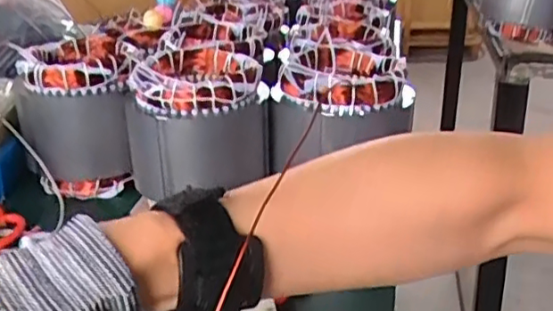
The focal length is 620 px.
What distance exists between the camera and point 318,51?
0.680 metres

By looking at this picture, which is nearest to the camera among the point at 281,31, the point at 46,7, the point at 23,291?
the point at 23,291

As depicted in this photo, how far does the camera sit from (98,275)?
0.724 feet

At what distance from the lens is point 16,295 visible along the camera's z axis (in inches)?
8.34

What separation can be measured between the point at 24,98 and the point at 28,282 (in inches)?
20.33

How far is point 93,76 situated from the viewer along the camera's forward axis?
0.667 m

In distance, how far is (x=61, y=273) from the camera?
220mm

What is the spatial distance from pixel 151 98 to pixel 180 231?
39.9 cm

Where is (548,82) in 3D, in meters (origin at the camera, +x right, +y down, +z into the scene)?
(0.486, -0.131, 1.103)

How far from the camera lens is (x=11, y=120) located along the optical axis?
0.710m

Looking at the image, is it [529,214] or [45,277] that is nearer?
[45,277]

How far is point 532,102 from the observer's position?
1147 mm

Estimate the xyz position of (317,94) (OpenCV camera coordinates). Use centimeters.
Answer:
(4.1, -6.1, 61.6)

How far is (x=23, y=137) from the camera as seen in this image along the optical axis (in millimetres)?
704

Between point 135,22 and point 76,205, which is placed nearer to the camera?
point 76,205

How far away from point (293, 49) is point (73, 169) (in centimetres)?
29.4

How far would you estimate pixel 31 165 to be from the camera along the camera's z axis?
2.348 ft

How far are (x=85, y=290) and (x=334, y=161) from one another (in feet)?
0.398

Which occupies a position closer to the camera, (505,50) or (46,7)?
(46,7)

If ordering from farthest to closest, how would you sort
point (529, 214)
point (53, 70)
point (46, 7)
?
point (46, 7) → point (53, 70) → point (529, 214)

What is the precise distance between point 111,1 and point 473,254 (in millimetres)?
1409

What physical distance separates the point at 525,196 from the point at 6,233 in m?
0.560

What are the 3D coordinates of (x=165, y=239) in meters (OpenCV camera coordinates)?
(-0.043, 0.032, 0.240)
